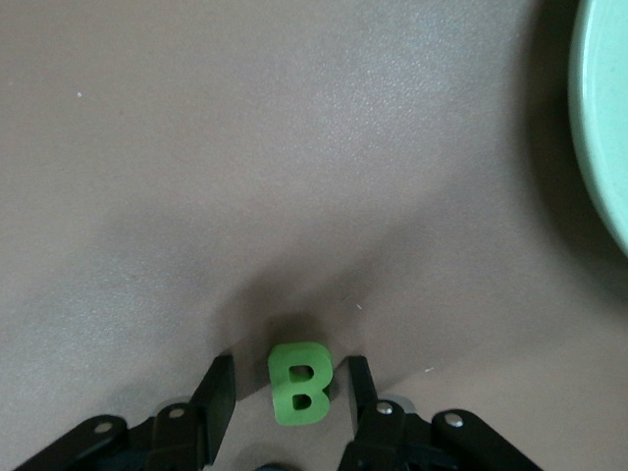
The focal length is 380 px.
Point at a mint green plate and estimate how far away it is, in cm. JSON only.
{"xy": [594, 141], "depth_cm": 11.6}
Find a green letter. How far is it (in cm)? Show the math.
Position in the image: (299, 367)
Opposite edges: (298, 344), (304, 424)
Apparent size = √((304 - 298)² + (424 - 344)²) = 80 px
Actual size ≈ 3.2 cm
Depth = focal length × actual size / apparent size = 380 × 3.2 / 80 = 15.2 cm
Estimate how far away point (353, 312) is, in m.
0.15
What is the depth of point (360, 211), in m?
0.15
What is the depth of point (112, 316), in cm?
15.2
